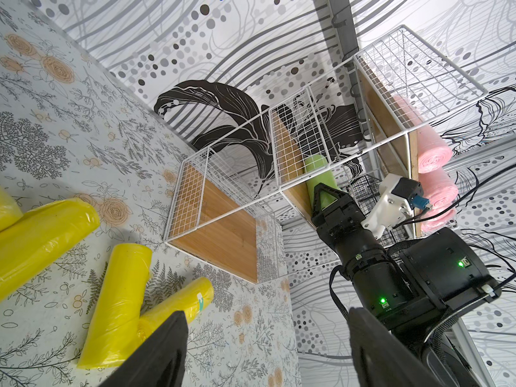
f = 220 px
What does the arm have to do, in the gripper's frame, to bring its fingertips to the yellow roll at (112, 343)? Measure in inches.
It's 7 inches to the left, 6 inches down and 3 inches forward.
